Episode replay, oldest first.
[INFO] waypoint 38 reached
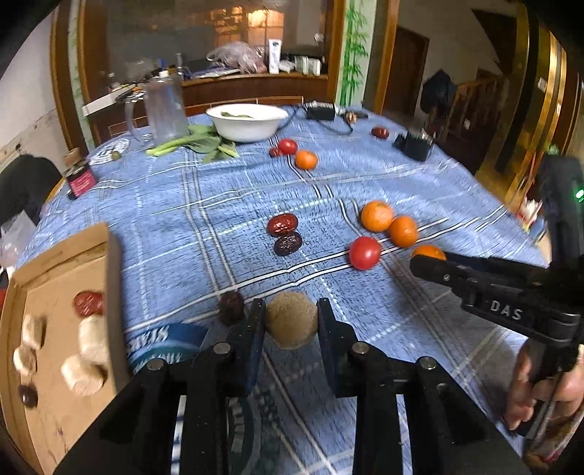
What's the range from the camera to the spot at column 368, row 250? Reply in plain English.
18.9 centimeters.
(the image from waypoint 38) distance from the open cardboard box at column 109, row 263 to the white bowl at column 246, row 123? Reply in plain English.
Roughly 29.1 centimeters in a straight line.
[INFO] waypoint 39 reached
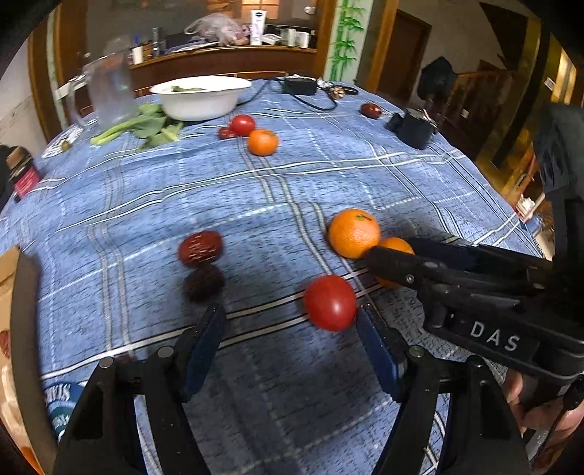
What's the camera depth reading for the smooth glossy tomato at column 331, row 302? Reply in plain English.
Approximately 10.9 centimeters.
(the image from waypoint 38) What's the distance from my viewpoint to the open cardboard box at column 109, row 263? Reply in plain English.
Around 15.4 centimeters.
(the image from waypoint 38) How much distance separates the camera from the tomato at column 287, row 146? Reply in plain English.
Its depth is about 33.1 centimeters.
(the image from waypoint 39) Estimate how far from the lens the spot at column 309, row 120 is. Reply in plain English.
29.9 centimeters, roughly.
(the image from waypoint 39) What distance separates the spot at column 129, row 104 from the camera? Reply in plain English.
Estimated at 24.2 centimeters.
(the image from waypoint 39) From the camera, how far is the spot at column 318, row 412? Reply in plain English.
About 9.6 centimeters from the camera.
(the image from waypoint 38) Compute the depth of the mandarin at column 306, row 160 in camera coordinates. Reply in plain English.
I'd say 30.7 centimeters.
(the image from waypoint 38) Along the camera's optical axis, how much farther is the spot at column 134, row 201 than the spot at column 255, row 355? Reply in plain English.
16.6 centimeters behind.
